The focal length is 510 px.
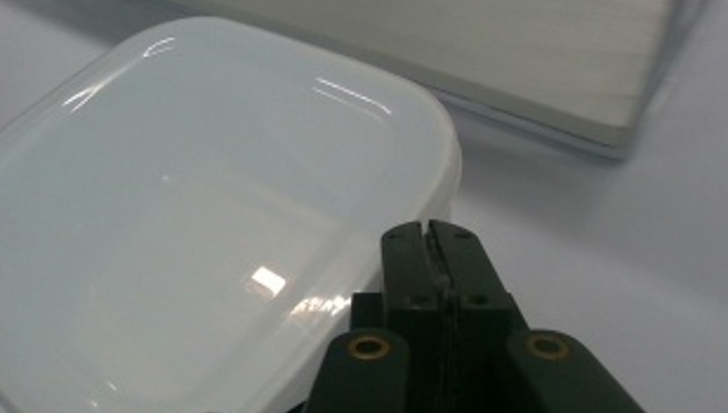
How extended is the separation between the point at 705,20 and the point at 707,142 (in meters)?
0.072

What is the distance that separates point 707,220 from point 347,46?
0.527 ft

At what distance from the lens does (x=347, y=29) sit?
241 mm

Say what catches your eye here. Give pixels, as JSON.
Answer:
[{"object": "white container", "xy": [175, 246]}]

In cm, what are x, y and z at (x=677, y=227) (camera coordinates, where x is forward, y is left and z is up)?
(16.7, -10.5, -0.7)

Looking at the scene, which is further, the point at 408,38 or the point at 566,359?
the point at 408,38

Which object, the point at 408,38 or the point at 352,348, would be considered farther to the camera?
the point at 408,38

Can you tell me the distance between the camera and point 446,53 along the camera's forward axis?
219mm

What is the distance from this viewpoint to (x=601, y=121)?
0.181 metres

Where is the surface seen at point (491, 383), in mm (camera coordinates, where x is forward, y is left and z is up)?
(75, -19, -27)

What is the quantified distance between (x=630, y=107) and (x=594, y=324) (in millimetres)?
82

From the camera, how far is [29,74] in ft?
0.974

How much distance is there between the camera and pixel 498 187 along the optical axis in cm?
19.1

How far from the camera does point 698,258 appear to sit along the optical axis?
15.9 centimetres

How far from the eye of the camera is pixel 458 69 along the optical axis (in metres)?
0.211

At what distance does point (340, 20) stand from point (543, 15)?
92mm

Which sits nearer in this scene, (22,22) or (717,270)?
(717,270)

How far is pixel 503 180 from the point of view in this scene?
0.630 ft
